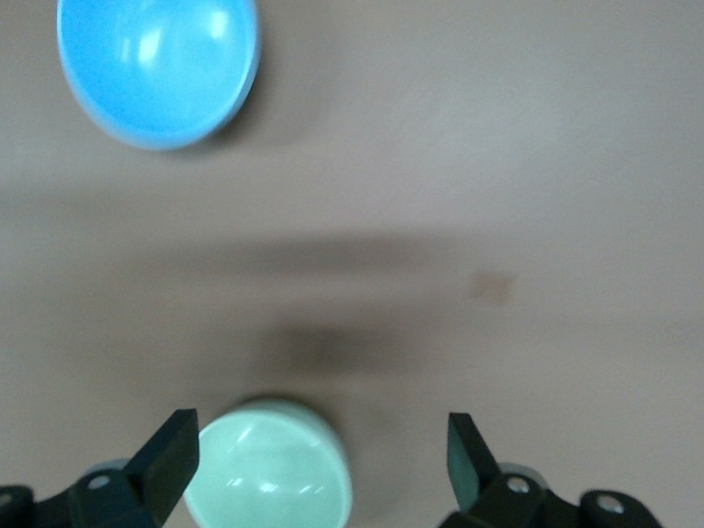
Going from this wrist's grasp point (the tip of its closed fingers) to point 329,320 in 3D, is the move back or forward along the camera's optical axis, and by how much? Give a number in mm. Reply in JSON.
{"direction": "forward", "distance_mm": 188}

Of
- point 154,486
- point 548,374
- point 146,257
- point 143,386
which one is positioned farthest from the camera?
point 143,386

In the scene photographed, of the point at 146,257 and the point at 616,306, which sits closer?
the point at 616,306

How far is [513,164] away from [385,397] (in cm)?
21.1

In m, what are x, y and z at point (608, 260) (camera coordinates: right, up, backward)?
(0.188, 0.004, -0.313)

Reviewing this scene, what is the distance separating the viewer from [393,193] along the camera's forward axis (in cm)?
32.4

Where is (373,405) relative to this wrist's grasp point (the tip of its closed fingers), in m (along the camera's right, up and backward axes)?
(0.027, -0.059, -0.197)

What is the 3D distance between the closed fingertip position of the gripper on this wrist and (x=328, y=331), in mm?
190

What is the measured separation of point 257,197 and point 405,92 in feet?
0.45

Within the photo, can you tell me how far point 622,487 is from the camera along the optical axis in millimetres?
346

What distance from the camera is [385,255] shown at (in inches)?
13.18

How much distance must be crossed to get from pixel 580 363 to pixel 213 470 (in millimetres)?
306

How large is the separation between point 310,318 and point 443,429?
0.15m

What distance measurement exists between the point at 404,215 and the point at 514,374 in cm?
15.5

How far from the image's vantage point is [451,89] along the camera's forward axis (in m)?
0.30

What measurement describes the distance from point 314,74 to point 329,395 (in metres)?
0.26

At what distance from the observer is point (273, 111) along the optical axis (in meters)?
0.33

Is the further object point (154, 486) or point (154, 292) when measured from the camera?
point (154, 292)

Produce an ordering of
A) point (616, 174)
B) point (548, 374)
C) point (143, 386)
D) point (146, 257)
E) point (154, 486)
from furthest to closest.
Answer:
point (143, 386), point (146, 257), point (548, 374), point (616, 174), point (154, 486)

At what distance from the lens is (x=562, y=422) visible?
342 millimetres

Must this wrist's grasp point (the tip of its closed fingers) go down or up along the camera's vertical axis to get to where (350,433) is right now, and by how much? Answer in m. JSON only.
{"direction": "down", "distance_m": 0.087}

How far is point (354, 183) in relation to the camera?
327 millimetres

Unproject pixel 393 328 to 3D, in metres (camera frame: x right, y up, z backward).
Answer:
(0.031, -0.051, -0.345)

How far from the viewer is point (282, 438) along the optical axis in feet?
1.17

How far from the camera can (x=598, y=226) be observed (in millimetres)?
309

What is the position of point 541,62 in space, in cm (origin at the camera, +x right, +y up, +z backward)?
(13.0, 14.2, -29.3)

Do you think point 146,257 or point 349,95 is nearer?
point 349,95
